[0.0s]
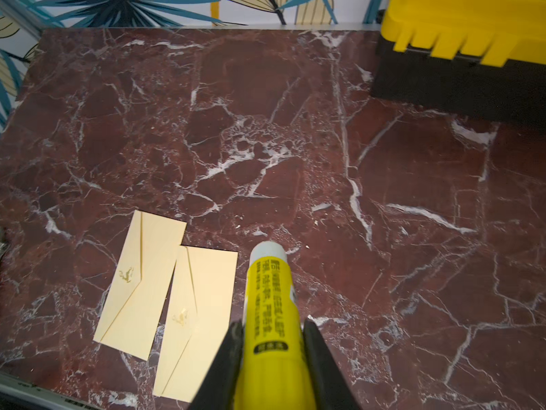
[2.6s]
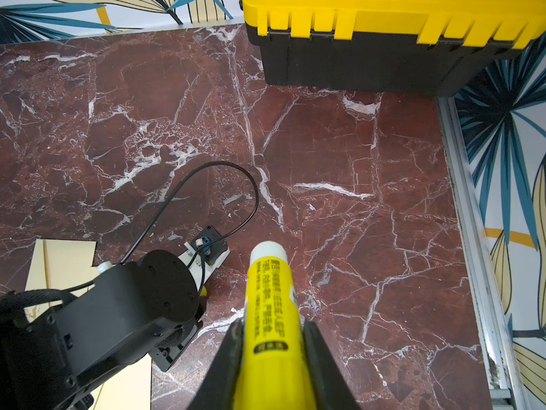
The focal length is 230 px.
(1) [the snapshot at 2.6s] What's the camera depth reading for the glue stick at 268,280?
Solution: Approximately 104 millimeters.
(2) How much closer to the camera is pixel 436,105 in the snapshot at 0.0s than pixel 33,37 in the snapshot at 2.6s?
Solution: 112 millimeters.
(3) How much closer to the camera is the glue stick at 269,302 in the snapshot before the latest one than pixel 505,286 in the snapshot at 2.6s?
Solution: 275 millimeters.
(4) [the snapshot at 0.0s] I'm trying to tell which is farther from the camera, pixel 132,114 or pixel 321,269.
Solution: Pixel 132,114.
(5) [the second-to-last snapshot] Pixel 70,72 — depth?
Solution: Approximately 540 millimeters.
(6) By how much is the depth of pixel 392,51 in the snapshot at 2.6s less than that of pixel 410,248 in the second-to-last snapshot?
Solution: 55 millimeters.
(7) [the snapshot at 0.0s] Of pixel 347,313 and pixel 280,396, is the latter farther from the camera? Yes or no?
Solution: No.
